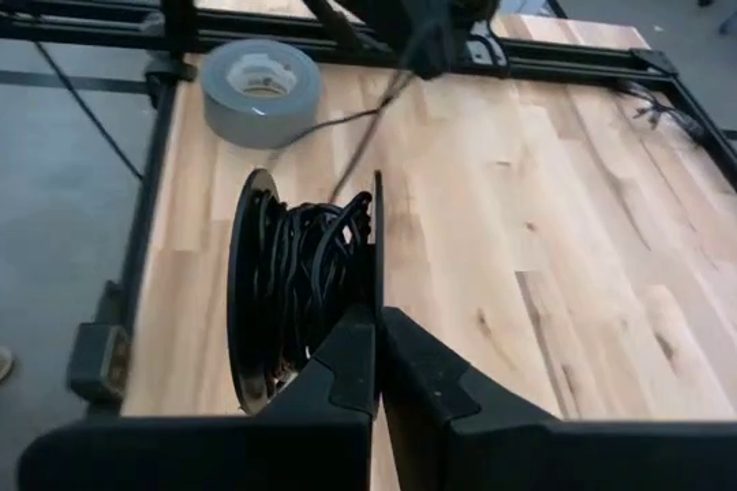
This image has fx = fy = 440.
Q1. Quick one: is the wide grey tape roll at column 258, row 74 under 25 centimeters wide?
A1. Yes

